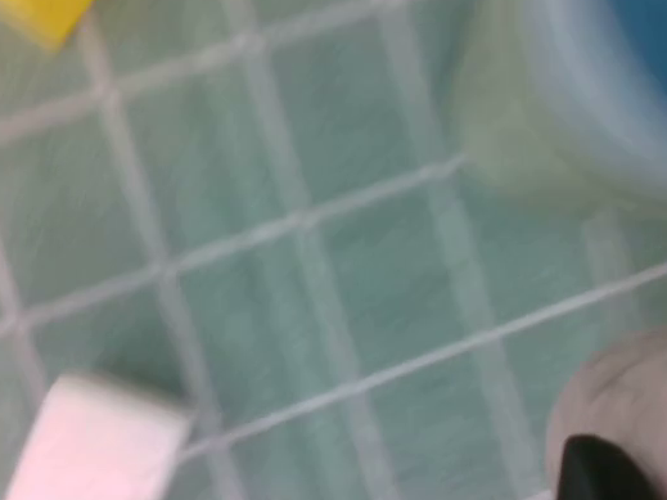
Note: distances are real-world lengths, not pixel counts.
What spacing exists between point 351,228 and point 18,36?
11.2cm

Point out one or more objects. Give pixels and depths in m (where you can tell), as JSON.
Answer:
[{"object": "white cup", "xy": [654, 399]}, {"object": "green cup", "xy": [603, 76], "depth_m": 0.139}]

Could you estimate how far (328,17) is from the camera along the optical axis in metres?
0.240

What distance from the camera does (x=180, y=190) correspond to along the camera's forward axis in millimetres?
233

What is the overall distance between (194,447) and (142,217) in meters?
0.070

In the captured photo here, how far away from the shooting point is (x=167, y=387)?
23.0 cm

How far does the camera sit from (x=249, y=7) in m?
0.237

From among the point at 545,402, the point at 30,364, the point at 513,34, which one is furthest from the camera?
the point at 545,402

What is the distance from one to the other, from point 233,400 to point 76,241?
2.60 inches

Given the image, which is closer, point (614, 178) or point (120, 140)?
point (614, 178)

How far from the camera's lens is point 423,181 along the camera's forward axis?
0.243 meters

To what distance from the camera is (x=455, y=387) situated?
9.55 inches

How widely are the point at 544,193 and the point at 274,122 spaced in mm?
83

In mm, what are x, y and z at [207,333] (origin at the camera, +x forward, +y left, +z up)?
(232, 38, -25)

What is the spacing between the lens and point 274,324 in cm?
23.5

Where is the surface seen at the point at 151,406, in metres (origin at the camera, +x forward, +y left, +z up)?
(0.201, 0.047, -0.041)

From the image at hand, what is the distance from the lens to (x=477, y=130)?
211mm

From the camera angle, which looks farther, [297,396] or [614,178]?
[297,396]
